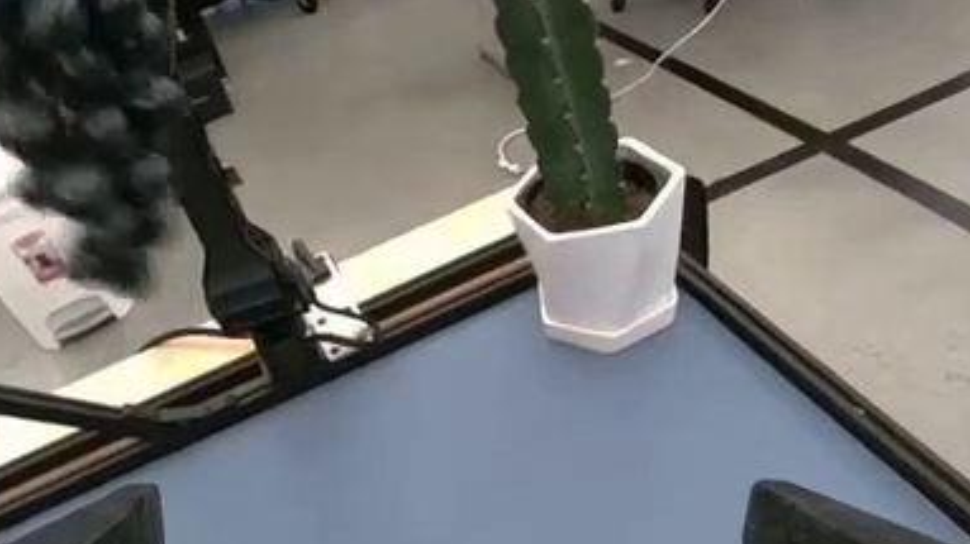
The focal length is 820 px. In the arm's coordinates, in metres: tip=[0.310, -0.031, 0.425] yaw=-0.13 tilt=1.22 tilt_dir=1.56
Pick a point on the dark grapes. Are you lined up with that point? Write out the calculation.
Dark grapes: pixel (69, 67)
Spot straight below the gripper: below the image
Gap right in the image: about -0.111 m
Gap up in the image: about 0.198 m
Image right, in the arm's axes = (cos(yaw), sin(yaw)) = (cos(-0.13), sin(-0.13)) = (0.992, -0.130)
Image up, in the arm's axes = (-sin(yaw), cos(yaw)) = (0.130, 0.992)
Move = gap right * image right + gap up * image up = -0.111 * (0.992, -0.130) + 0.198 * (0.130, 0.992) = (-0.084, 0.211) m
Goal = tip + move = (0.310, -0.031) + (-0.084, 0.211) = (0.226, 0.180) m
Length of the move = sqrt((-0.084)^2 + 0.211^2) = 0.227 m
Lined up (within 0.02 m)? 0.227 >= 0.02, so no
